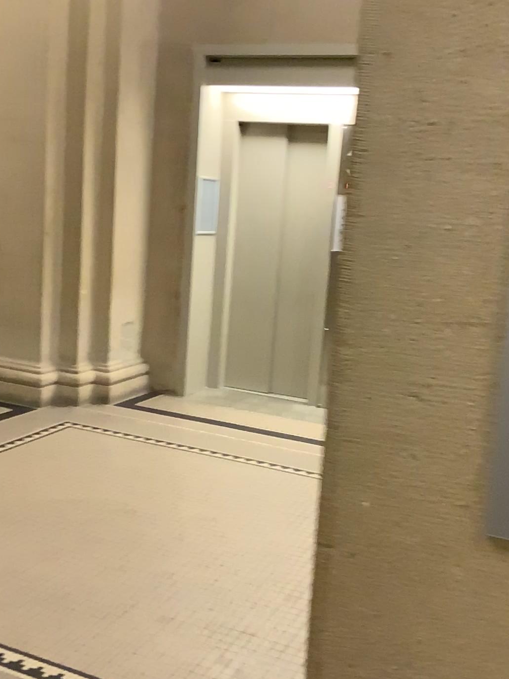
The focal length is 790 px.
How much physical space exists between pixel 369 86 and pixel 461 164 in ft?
0.47

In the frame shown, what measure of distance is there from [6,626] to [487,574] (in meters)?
2.32

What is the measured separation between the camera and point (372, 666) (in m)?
1.00

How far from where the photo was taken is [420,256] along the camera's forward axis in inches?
35.7

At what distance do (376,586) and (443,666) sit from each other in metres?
0.12

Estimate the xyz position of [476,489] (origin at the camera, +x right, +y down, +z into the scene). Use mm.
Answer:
(258, 175, 913)

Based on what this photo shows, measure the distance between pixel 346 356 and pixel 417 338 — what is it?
0.09m

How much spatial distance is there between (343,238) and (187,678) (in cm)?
207

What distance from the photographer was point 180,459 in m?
4.71

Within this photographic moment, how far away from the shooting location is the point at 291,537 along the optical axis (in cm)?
369

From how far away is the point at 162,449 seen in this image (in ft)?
16.0

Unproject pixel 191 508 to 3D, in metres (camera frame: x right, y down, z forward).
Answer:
(-0.31, 0.85, 3.99)

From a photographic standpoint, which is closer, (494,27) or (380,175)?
(494,27)

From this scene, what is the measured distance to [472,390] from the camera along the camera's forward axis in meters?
0.90

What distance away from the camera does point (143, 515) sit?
386 cm

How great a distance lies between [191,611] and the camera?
2986mm

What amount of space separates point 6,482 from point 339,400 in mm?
3547

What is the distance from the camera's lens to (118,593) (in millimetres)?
3095

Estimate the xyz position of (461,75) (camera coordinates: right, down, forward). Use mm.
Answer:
(230, -293, 861)
